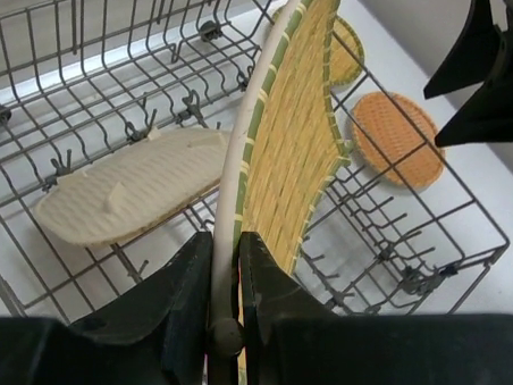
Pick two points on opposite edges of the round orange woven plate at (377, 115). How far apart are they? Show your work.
Physical span ≈ 17.8 cm
Edge pixels: (360, 100), (437, 178)
Span in pixels = √((437 − 360)² + (178 − 100)²) = 110 px
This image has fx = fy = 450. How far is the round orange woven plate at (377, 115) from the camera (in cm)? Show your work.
Distance from the camera = focal length × physical span / span in pixels = 450 × 17.8 / 110 = 72.8 cm
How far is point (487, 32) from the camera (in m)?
0.44
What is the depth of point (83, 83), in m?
0.56
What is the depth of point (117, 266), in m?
0.50
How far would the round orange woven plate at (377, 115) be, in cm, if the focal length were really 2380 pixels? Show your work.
Distance from the camera = focal length × physical span / span in pixels = 2380 × 17.8 / 110 = 385.1 cm
